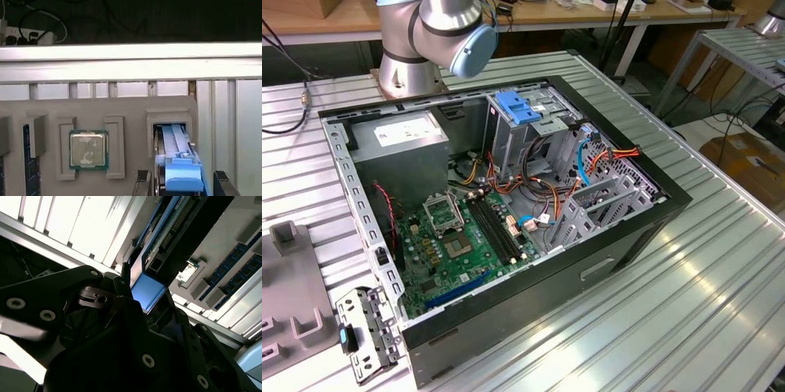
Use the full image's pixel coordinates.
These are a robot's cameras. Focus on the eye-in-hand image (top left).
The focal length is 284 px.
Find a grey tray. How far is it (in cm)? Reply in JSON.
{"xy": [53, 113], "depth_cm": 27.4}
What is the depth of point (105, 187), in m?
0.277
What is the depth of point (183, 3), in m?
1.112
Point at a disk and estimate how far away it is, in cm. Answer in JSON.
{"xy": [177, 144], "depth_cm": 18.1}
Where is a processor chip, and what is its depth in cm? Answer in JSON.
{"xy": [89, 149], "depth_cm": 26.4}
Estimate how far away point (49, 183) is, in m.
0.276
